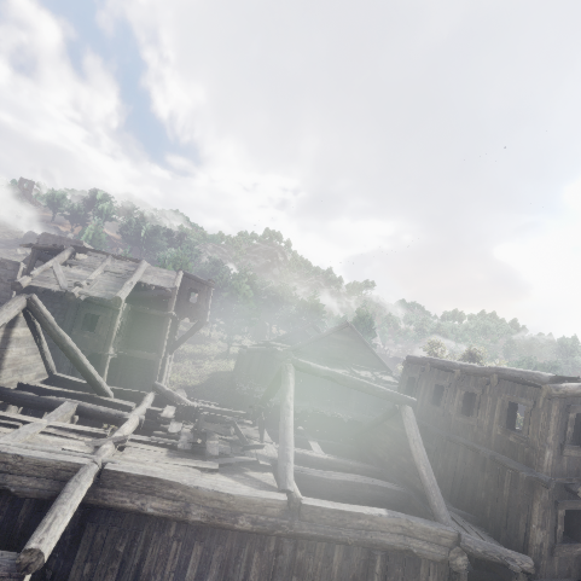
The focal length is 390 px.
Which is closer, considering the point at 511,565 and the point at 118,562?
the point at 118,562

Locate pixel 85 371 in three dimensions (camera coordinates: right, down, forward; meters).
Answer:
(-7.52, 3.04, 14.26)

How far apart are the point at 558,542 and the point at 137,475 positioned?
39.1ft

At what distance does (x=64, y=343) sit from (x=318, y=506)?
33.8 ft

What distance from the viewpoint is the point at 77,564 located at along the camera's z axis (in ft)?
26.8

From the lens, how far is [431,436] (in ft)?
53.7

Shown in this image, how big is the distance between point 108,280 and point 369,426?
16976 mm

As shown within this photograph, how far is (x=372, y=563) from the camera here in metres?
9.26

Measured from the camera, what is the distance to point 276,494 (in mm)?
9413

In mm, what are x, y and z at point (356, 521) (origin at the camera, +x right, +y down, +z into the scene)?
(1669, 5819, 9395)

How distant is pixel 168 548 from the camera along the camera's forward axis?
860 centimetres

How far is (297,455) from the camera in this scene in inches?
536

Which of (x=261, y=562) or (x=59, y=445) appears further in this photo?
(x=59, y=445)

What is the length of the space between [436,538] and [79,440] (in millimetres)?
9845

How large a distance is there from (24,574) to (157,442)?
16.5 ft

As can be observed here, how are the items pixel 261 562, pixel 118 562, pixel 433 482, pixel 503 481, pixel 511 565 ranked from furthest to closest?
1. pixel 503 481
2. pixel 433 482
3. pixel 511 565
4. pixel 261 562
5. pixel 118 562

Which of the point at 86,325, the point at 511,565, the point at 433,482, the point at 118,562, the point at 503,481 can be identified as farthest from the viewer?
the point at 86,325

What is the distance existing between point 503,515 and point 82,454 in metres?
12.4

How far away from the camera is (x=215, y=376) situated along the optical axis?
120 ft

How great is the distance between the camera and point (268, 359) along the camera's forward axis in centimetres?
3338

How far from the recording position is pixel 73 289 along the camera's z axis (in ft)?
68.4

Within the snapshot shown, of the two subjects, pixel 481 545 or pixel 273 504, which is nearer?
pixel 273 504

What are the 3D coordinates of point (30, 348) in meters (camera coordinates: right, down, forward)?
(-9.61, 2.22, 14.48)
